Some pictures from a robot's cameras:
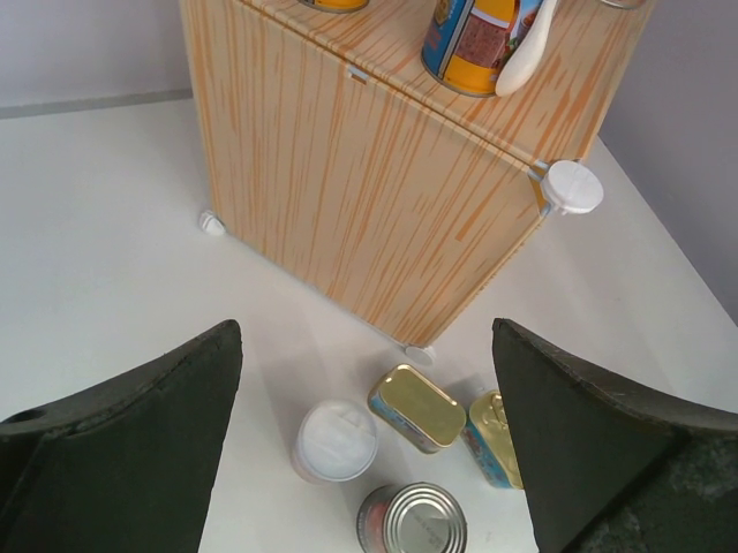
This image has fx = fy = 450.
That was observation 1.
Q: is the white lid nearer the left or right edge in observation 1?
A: right
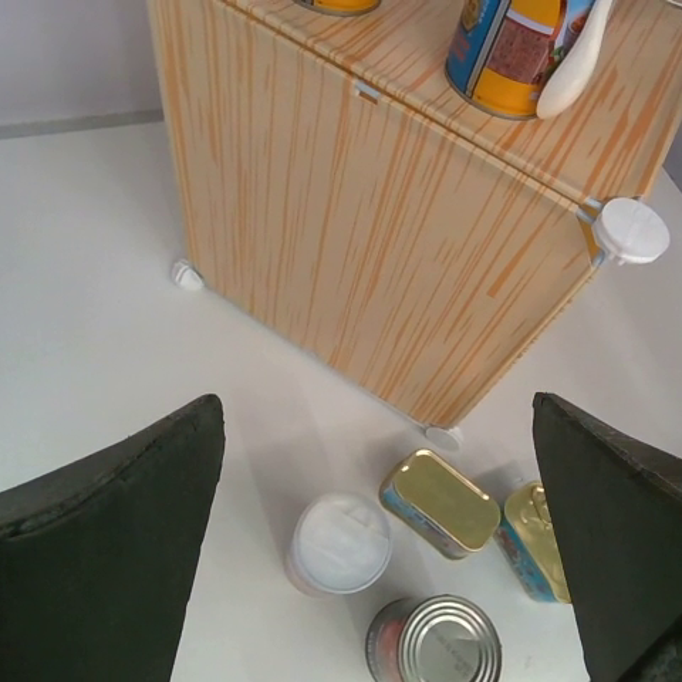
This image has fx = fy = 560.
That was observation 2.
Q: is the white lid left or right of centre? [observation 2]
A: right
